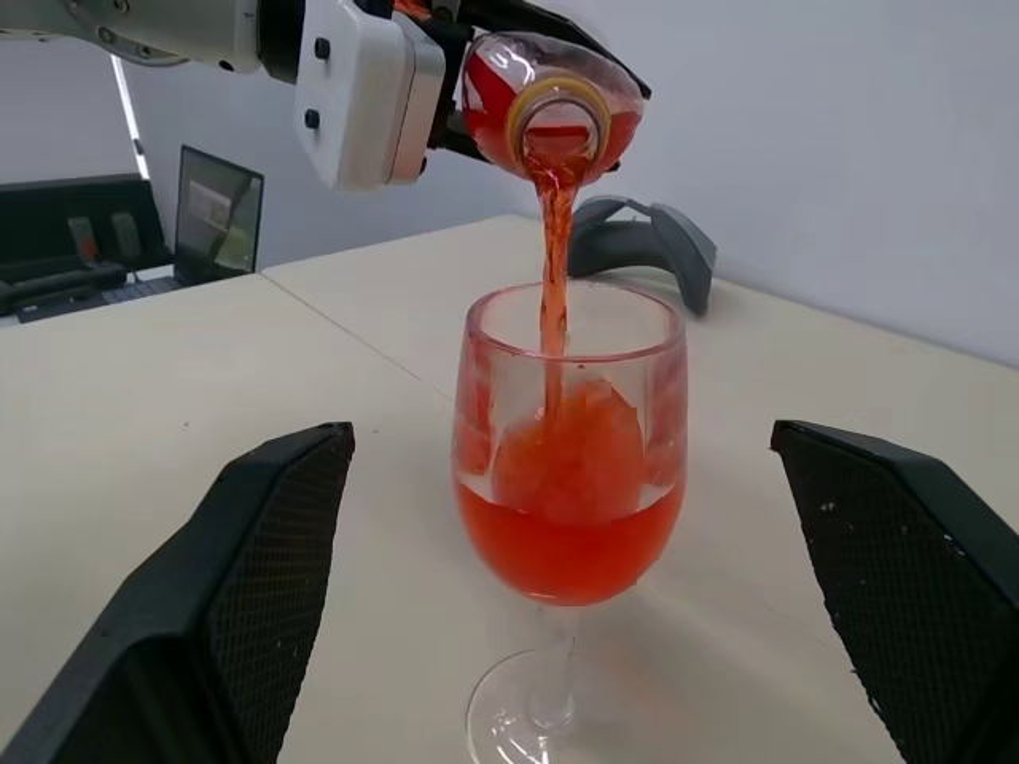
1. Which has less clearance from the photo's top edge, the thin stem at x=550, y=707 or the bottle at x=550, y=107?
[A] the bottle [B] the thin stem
A
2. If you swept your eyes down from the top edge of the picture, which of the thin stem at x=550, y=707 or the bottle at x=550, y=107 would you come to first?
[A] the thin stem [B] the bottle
B
